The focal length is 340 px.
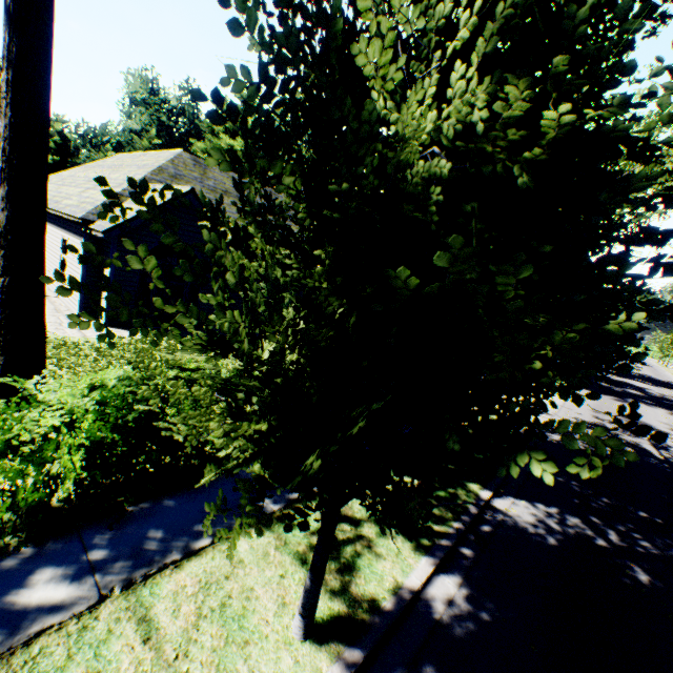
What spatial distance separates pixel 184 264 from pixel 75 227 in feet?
46.8

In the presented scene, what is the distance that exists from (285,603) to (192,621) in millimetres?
977

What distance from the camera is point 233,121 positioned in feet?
6.14

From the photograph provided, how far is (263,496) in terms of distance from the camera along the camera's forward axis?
2.32 m

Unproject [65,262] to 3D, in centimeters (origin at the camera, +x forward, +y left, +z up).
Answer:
(1385, 1115, 305)

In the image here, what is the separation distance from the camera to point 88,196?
13766 mm

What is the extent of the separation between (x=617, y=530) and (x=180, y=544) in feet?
27.7

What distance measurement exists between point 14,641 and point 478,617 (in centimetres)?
496

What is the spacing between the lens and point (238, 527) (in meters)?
2.83

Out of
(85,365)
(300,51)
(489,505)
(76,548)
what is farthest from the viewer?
(85,365)

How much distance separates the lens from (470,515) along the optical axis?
20.2ft

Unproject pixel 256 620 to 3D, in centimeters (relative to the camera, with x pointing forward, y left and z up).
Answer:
(357, 85, -302)

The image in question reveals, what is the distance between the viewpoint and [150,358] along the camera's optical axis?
2916 mm

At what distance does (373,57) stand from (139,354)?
2.82m

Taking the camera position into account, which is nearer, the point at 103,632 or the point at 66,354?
the point at 103,632

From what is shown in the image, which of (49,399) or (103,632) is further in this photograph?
(49,399)

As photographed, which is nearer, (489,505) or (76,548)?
(76,548)

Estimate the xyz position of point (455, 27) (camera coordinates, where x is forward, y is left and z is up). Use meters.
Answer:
(2.14, -0.76, 1.96)

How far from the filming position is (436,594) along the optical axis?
4.54 metres

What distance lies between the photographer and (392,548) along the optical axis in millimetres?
4980

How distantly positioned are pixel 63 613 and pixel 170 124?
2731 inches

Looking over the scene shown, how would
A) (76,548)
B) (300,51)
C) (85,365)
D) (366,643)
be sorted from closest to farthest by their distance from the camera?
1. (300,51)
2. (366,643)
3. (76,548)
4. (85,365)

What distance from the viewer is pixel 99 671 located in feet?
9.46
